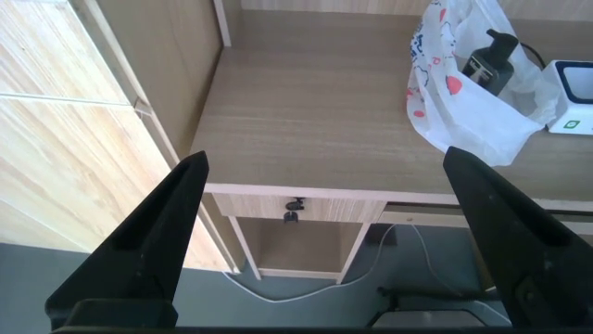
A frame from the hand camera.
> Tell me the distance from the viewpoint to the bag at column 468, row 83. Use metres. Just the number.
0.410
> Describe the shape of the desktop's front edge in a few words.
Long and straight
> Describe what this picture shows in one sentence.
A wooden desk is seen from above between two dark gripper fingers, with a white patterned plastic bag holding a dark bottle on its right side, a small drawer with keys hanging at its front, and a grey floor below.
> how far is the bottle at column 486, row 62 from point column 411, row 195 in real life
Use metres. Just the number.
0.228
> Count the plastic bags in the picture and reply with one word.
One
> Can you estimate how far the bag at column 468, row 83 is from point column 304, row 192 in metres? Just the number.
0.268
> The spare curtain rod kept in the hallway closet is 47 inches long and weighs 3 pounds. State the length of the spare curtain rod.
47 inches
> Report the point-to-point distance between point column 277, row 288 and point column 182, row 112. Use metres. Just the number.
0.751
